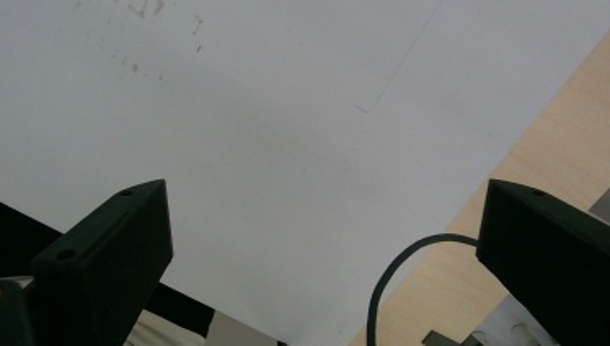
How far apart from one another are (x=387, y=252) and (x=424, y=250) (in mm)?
38

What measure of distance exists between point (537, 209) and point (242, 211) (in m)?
0.289

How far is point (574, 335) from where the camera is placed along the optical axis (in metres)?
0.072

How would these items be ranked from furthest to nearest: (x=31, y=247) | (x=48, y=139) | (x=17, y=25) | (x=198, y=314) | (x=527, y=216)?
1. (x=198, y=314)
2. (x=31, y=247)
3. (x=48, y=139)
4. (x=17, y=25)
5. (x=527, y=216)

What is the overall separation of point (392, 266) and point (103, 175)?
0.980 ft

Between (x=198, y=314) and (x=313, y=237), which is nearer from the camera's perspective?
(x=313, y=237)

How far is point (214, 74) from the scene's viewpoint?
12.05 inches

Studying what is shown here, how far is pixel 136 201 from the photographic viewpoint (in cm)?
7.8

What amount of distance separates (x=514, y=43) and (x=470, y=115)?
0.066 metres

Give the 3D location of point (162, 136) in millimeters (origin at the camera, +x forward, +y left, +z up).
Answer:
(322, 132, 34)

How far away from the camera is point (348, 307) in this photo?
378 millimetres

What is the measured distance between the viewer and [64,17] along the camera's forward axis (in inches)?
11.45

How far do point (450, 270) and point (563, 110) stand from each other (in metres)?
0.189

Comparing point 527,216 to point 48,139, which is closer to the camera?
point 527,216

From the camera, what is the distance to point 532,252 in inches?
3.20

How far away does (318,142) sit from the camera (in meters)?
0.325

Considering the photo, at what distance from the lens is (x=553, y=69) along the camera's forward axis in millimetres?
309

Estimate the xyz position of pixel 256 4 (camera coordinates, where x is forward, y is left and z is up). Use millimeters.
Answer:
(290, 40, 139)

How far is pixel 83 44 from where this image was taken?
297 mm

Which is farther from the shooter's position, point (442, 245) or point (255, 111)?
point (442, 245)

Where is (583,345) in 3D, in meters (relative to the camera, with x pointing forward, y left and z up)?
(0.071, -0.054, -0.034)

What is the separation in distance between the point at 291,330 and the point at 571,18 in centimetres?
38.9

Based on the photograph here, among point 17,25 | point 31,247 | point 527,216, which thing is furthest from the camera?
point 31,247
